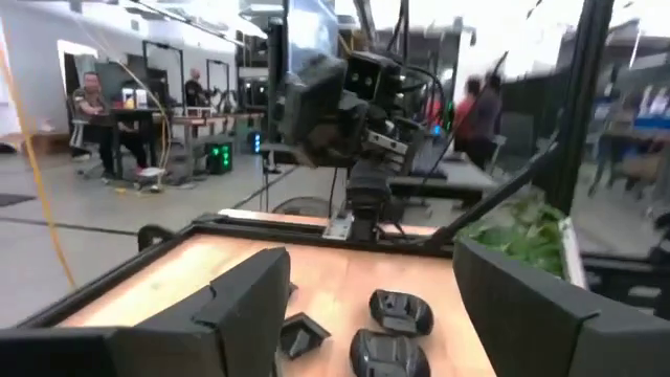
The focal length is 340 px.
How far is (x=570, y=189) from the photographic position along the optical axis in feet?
1.988

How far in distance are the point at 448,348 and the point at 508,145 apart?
409.5 cm

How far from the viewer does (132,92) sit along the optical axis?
3.908 metres

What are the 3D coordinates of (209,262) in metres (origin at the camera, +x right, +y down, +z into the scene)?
(-0.229, 0.126, 0.607)

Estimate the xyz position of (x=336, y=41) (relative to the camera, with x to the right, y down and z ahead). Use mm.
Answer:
(-5, -687, 1544)

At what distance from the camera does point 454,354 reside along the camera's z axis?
40.8cm

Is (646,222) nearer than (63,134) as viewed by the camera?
Yes

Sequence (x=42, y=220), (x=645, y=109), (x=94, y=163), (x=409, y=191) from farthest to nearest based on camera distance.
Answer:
(x=94, y=163)
(x=645, y=109)
(x=42, y=220)
(x=409, y=191)

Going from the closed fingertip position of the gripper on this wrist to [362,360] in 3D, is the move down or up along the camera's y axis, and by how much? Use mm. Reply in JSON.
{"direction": "down", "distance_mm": 163}

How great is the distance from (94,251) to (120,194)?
1642 mm

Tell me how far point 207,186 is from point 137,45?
257.2cm

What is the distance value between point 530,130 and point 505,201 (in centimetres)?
381.3

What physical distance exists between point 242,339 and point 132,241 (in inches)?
123.04

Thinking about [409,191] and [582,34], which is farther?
[409,191]

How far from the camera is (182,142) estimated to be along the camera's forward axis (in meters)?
4.751

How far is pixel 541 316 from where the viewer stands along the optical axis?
0.218ft

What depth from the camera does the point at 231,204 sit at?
3.724 meters

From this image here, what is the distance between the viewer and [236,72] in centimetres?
540.5

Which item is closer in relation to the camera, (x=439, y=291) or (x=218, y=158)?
(x=439, y=291)

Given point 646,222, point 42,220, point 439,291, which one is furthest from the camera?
point 646,222

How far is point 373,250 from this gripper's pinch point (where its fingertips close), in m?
0.591

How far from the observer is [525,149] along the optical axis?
3.834 metres

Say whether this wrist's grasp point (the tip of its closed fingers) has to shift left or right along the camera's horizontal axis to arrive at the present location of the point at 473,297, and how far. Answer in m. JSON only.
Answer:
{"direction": "right", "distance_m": 0.027}

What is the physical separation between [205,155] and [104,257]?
284.3 cm

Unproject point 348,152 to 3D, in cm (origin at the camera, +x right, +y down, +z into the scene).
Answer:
(1.0, -4.0, 34.3)

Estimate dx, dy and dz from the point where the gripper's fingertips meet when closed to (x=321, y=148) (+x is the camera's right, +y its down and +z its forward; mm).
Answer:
(-26, -62, 228)

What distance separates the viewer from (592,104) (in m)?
0.575
